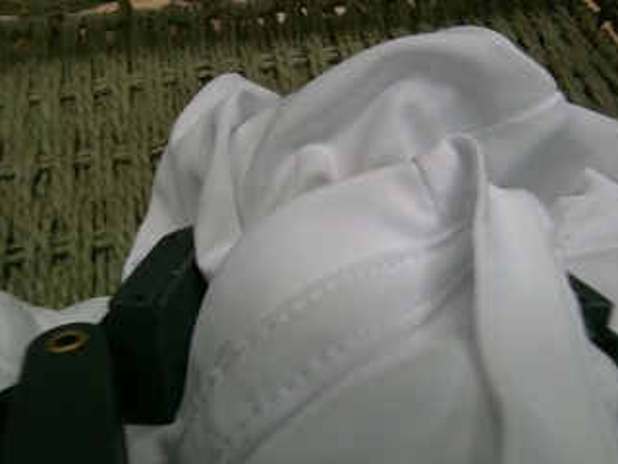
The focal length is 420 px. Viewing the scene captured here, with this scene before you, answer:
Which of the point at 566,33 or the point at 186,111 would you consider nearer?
the point at 186,111

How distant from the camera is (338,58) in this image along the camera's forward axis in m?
0.143

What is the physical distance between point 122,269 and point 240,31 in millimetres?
93

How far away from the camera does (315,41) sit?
14.6 cm

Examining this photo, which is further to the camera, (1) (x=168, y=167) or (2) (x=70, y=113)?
(2) (x=70, y=113)

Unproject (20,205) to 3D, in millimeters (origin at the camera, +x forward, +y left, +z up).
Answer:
(115, 81, 7)

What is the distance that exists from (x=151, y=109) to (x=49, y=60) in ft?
0.140

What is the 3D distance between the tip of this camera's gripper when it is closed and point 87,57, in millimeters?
108

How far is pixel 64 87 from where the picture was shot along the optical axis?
0.134 metres

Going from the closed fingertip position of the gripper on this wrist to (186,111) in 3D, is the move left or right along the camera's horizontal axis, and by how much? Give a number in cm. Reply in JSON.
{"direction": "left", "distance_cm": 4.3}

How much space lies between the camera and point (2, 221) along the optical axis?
112mm

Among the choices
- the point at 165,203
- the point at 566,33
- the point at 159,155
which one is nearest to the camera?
the point at 165,203

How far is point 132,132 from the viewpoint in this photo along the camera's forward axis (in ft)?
0.418

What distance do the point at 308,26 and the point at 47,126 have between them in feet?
0.306

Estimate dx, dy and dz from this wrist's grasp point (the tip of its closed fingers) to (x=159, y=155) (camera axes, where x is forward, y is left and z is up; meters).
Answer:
(0.008, 0.051, 0.030)

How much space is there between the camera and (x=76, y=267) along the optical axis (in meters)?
0.108

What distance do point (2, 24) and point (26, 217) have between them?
7.7 cm

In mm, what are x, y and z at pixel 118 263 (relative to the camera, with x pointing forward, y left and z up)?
(108, 50, -8)

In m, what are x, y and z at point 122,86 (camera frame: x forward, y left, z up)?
(0.135, 0.061, 0.048)

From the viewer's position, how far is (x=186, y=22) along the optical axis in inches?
5.80

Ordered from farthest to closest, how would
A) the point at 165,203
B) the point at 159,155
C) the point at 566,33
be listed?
the point at 566,33, the point at 159,155, the point at 165,203

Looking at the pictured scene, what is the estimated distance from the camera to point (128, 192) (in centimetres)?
11.9

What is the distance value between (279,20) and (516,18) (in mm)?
87

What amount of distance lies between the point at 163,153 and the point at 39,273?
0.149 feet

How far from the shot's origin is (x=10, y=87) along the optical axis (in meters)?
0.132

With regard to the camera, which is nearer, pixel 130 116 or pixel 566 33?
pixel 130 116
